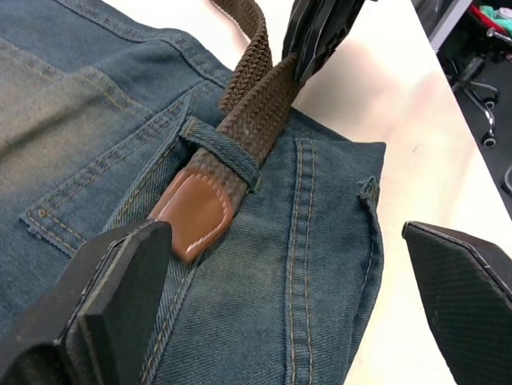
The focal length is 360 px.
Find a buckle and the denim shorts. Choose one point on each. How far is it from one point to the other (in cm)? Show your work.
Buckle: at (320, 23), depth ≈ 18.6 cm
Denim shorts: at (91, 91), depth ≈ 19.6 cm
Gap in the image plane ≈ 12.9 cm
Depth gap = 19.6 − 18.6 = 1.0 cm
Straight-line distance = √(gap in the image plane² + depth gap²) = √(12.9² + 1.0²) = 12.9 cm
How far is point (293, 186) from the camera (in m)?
0.197
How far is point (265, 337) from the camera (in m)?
0.142
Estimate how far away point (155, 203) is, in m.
0.157
